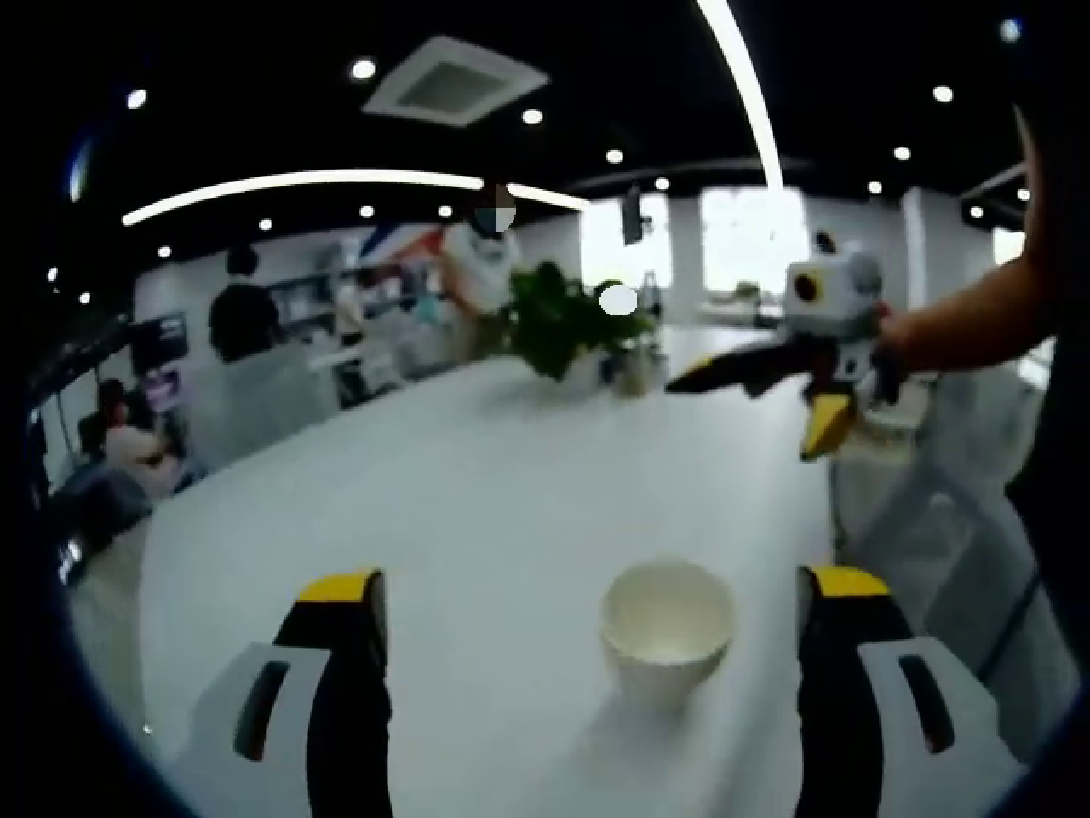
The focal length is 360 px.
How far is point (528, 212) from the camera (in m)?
6.07
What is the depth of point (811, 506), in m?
0.39
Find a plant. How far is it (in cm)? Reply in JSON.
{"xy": [554, 319], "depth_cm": 74.1}
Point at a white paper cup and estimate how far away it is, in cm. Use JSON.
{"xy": [668, 612], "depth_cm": 17.7}
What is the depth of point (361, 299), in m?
4.30
